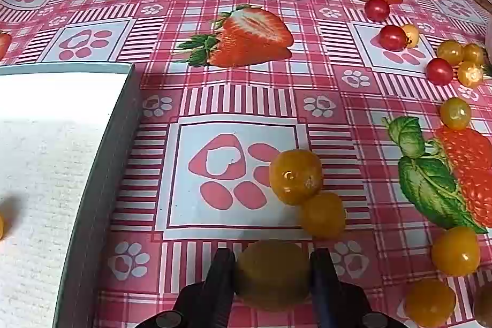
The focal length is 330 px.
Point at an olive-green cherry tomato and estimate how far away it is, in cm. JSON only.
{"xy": [272, 280], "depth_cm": 10.4}
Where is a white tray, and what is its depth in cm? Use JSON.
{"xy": [98, 182], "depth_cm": 11.8}
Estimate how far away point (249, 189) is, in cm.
15.6
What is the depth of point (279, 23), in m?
0.243
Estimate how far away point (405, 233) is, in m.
0.150
